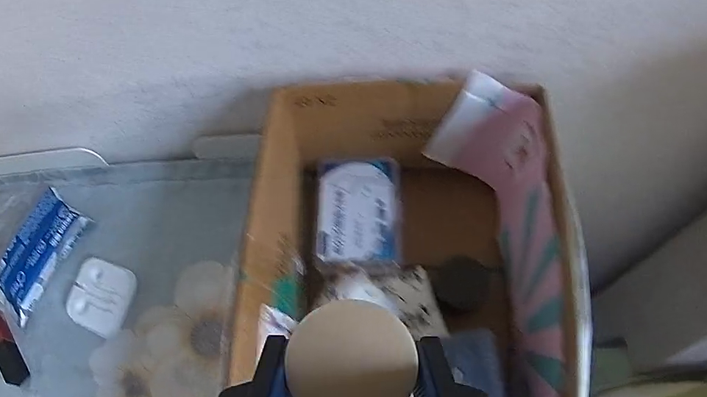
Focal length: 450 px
If a depth map placed the round beige disc at the distance where the blue packet at pixel (40, 248) really is, would the mapped distance for the round beige disc be too low or too high?
too high

Suppose a pointer is wrongly resting on the red-and-black lipstick instead of the round beige disc. To fix it, should it slide right or left in the picture?
right

If this photo were flipped vertically, top to bottom, would the blue packet at pixel (40, 248) be on the left or right side of the round beige disc?
left

